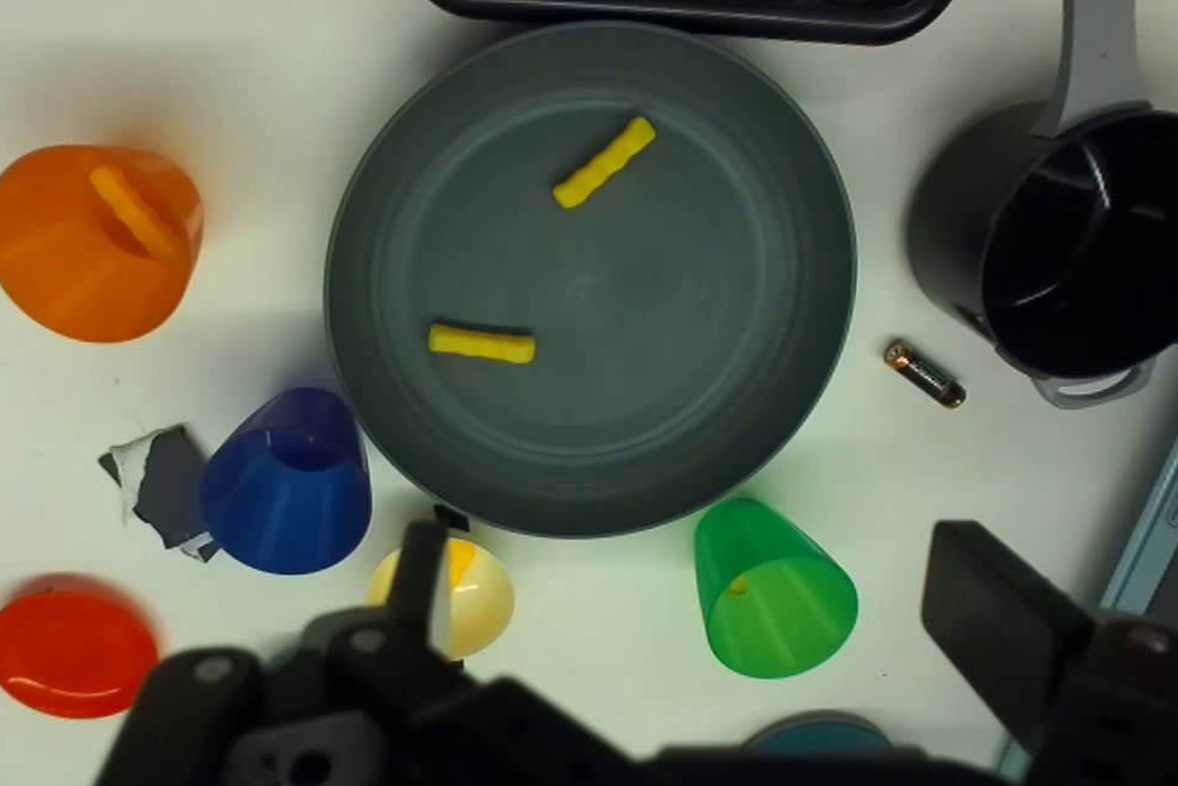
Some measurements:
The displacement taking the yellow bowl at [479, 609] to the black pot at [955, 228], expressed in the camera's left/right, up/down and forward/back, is 21.7 cm right, 19.2 cm up and 11.3 cm back.
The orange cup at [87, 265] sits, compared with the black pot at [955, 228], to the left in the photo.
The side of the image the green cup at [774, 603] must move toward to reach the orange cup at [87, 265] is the left.
